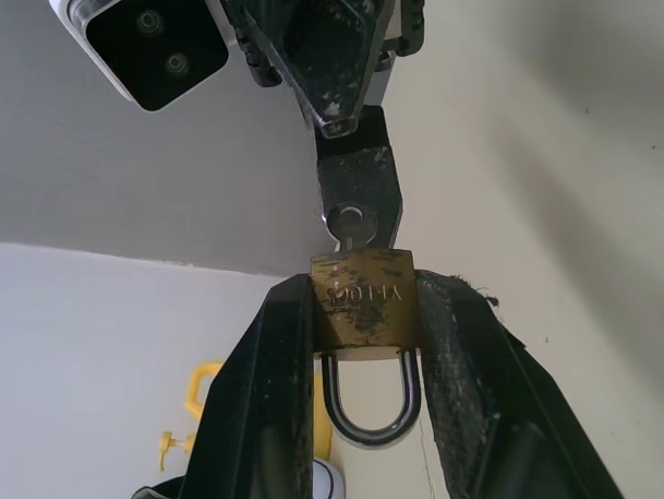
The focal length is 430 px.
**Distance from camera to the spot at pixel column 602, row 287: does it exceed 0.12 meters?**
yes

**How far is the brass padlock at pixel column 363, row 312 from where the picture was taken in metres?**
0.090 meters

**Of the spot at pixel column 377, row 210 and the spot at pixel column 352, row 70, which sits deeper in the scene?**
the spot at pixel column 377, row 210

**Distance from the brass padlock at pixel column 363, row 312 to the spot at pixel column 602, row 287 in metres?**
0.138 meters

